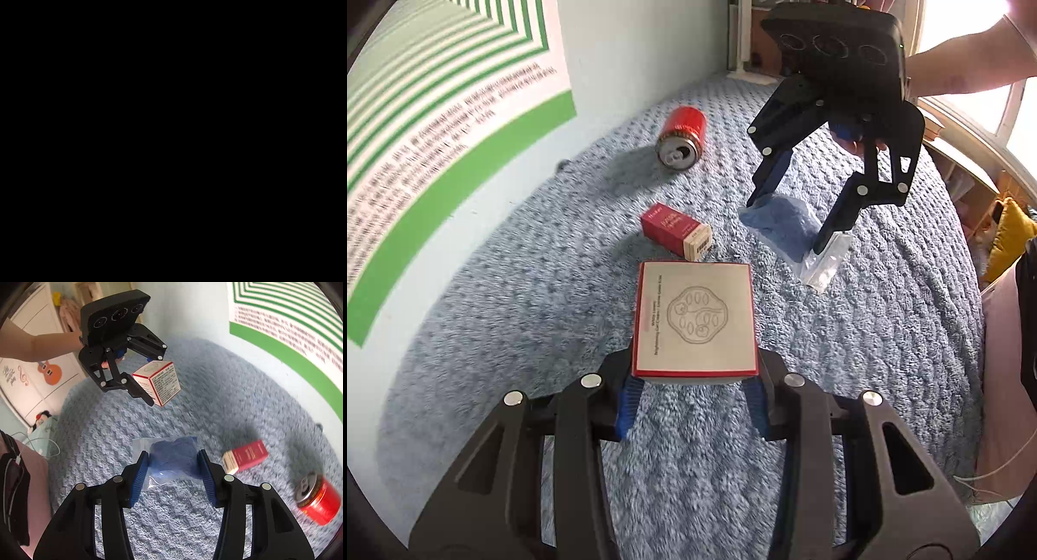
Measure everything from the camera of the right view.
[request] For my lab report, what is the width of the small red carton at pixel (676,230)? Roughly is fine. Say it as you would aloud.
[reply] forty millimetres
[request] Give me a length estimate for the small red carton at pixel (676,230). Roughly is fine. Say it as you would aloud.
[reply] seventy-four millimetres
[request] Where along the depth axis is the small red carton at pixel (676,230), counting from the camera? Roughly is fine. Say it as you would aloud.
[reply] two hundred forty-eight millimetres
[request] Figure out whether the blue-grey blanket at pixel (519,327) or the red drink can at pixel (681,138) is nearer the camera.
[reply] the blue-grey blanket
